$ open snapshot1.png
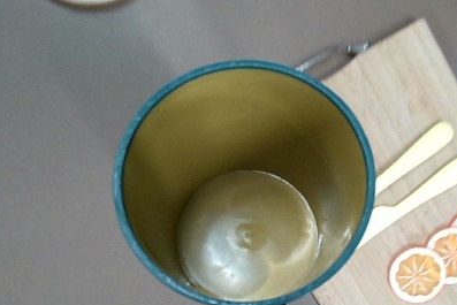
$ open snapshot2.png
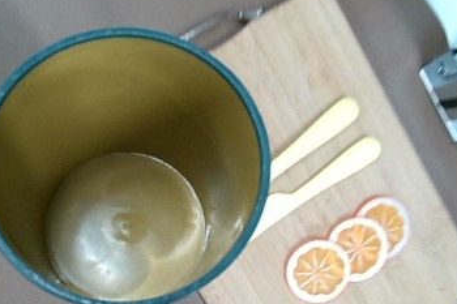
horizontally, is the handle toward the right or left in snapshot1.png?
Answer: Right
